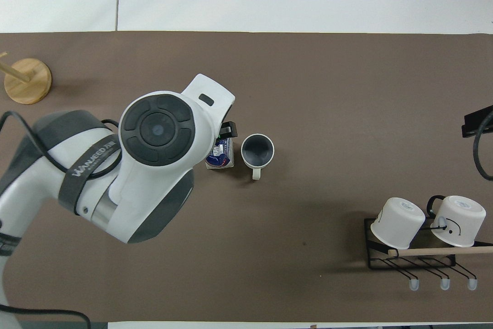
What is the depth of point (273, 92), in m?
0.878
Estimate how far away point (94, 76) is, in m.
0.882
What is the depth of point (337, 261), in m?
0.829
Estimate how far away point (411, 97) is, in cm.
87.7
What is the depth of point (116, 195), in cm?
32.0
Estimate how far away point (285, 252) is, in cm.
83.3
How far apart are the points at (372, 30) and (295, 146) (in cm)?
41.2
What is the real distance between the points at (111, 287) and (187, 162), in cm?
65.4
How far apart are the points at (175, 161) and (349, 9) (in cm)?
84.4
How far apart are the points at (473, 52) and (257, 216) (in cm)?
76.4
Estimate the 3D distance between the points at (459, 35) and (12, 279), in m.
1.393
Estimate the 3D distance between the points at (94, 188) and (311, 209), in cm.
62.4
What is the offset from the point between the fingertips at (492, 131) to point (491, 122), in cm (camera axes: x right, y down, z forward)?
-7.2, -0.4, -8.9
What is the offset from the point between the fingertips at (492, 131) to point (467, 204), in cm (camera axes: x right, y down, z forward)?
10.2, 14.5, 20.2
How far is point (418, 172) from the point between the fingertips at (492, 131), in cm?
34.7
